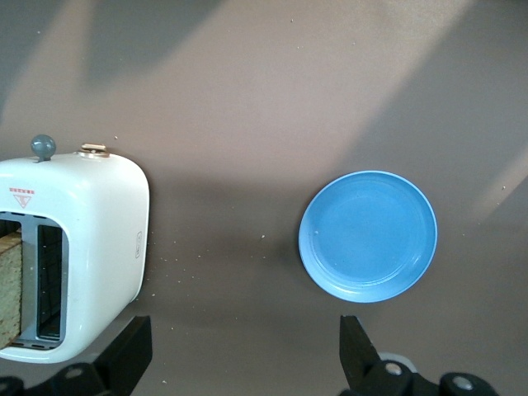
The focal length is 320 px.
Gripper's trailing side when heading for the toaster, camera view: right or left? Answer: Right
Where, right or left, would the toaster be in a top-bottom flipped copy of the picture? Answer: Left
